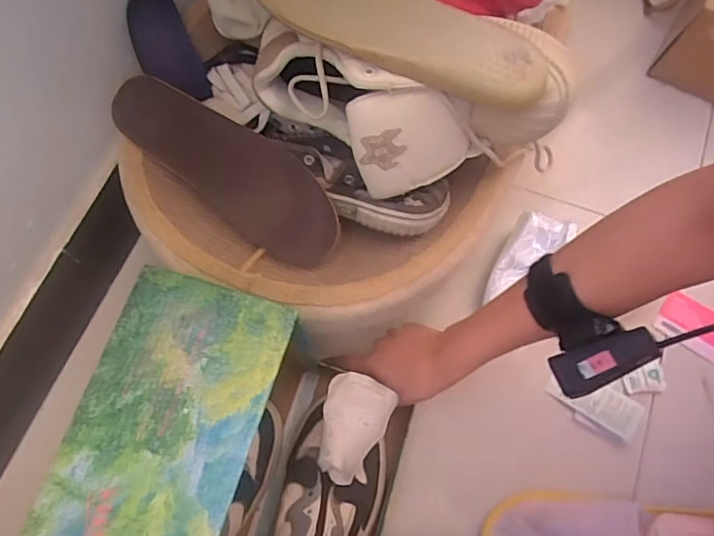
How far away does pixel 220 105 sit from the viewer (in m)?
0.487

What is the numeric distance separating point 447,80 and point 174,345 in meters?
0.256

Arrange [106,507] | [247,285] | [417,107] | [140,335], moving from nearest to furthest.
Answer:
[106,507], [140,335], [417,107], [247,285]

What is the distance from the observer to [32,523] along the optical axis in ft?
1.008

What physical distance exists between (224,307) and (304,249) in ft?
0.353

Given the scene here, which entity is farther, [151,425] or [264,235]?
[264,235]

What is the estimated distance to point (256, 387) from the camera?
0.336 metres

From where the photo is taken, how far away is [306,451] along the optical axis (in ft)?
1.577

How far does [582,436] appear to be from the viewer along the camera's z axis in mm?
584

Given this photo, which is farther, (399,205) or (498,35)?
(399,205)

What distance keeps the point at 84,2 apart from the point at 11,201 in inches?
7.36

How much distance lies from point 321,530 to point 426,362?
0.164 metres

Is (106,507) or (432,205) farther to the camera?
(432,205)

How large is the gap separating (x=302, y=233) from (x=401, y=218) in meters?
0.082

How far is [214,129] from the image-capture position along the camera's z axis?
449mm

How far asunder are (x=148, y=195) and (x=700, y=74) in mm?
705

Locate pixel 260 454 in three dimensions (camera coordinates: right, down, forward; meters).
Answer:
(-0.088, 0.170, 0.479)

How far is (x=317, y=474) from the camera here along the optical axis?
0.471 meters

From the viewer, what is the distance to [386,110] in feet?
1.260

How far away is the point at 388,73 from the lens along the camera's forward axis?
0.373 meters

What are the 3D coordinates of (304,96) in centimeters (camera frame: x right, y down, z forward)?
(-4.6, -14.8, 46.0)

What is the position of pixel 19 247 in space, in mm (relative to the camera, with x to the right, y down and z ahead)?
(-304, -19, 459)

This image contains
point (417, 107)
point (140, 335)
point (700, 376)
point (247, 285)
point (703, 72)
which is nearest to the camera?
point (140, 335)
